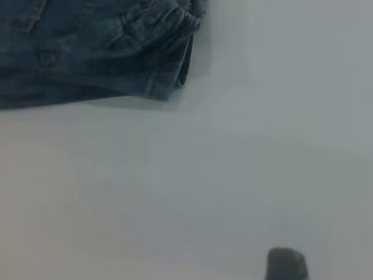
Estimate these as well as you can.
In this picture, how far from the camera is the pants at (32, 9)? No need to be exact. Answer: About 53 centimeters
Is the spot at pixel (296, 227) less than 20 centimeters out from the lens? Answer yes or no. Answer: No
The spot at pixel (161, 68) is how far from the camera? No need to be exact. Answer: About 47 centimeters
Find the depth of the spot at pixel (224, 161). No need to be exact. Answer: About 47 centimeters
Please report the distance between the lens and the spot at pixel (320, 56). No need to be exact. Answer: About 53 centimeters
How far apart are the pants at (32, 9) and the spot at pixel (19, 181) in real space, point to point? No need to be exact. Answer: About 16 centimeters
